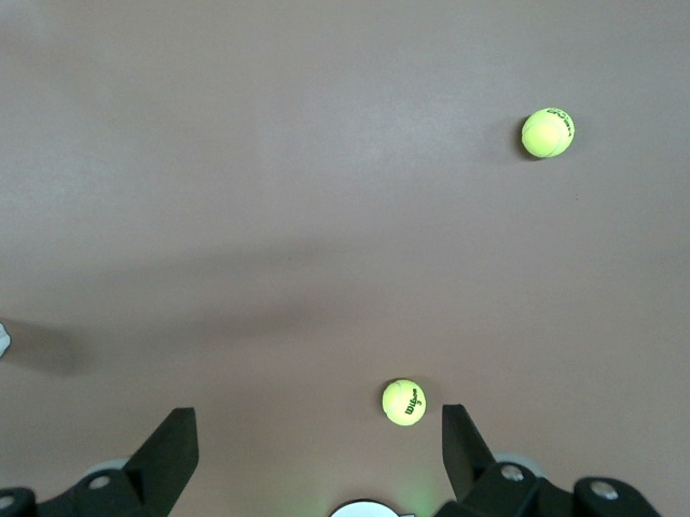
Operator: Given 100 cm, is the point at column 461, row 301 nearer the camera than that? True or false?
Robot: true
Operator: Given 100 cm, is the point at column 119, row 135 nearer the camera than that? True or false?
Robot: true
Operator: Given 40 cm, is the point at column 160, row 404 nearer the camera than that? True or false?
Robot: false
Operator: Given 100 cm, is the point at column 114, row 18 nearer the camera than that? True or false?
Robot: true
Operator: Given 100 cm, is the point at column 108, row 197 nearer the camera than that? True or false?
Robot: true
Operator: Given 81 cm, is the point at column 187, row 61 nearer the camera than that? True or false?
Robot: true
